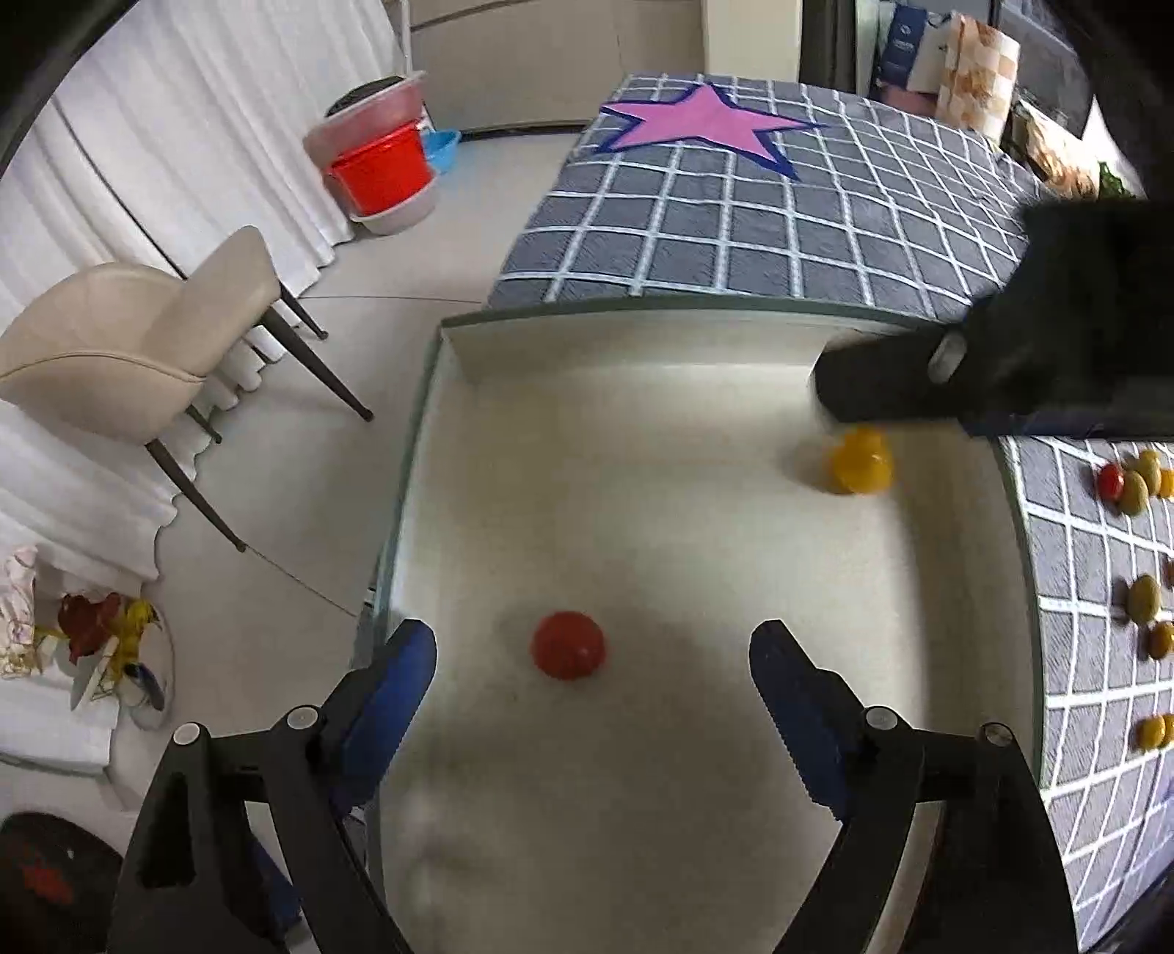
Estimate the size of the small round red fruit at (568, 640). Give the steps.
Real size ~ 2.0 cm
Edges: (568, 610), (568, 681)
Size in pixels = 681 - 610 = 71 px
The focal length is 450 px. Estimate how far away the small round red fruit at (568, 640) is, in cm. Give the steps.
Distance from the camera = focal length * real size / size in pixels = 450 * 2.0 / 71 = 12.7 cm
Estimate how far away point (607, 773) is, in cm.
12.0
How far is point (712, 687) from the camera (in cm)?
12.6
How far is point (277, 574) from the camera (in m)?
0.788
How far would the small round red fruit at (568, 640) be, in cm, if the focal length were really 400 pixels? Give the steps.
Distance from the camera = focal length * real size / size in pixels = 400 * 2.0 / 71 = 11.3 cm
